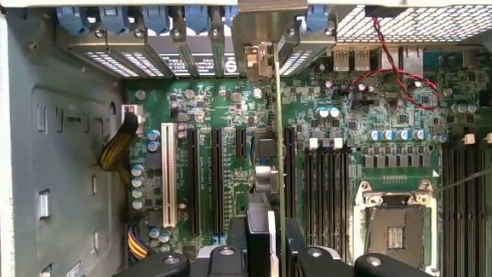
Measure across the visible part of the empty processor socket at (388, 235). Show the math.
Actual size ~ 4.8 cm
Endpoints: (370, 235), (422, 237)
Size in pixels = sqrt((422 - 370)**2 + (237 - 235)**2) = 52 px
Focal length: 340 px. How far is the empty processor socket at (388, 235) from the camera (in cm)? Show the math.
Distance = focal length * actual size / size in pixels = 340 * 4.8 / 52 = 31.4 cm
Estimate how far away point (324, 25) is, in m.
0.170
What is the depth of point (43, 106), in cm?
16.5
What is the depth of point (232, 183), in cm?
28.9
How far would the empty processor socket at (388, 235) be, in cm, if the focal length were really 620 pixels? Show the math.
Distance = focal length * actual size / size in pixels = 620 * 4.8 / 52 = 57.2 cm
